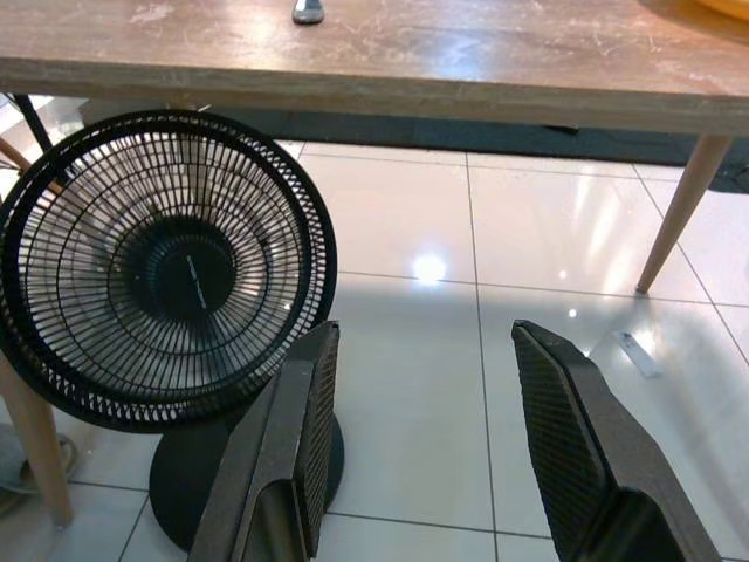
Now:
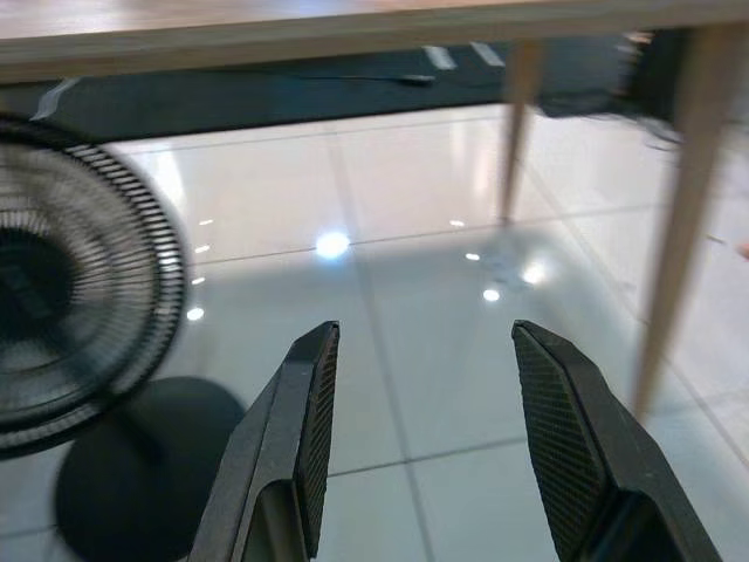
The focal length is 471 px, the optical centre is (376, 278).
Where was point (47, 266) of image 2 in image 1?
[217, 259]
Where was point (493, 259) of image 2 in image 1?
[621, 331]
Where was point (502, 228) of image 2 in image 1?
[637, 301]
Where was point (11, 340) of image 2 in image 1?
[172, 319]
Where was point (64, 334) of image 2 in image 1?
[216, 325]
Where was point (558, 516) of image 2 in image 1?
on the gripper
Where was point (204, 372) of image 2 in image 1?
hidden
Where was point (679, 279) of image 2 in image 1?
out of view
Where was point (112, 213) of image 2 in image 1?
[282, 220]
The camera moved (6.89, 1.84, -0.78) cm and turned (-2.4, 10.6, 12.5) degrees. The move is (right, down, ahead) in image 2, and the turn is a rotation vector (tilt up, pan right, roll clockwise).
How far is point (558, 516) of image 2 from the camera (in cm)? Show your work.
Same point in image 1: it moves with the camera, so can't triangulate
Depth by eye ≈ 8.1 cm
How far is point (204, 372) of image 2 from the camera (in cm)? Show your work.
Same point in image 1: hidden, so can't triangulate
Depth by eye ≈ 87.6 cm
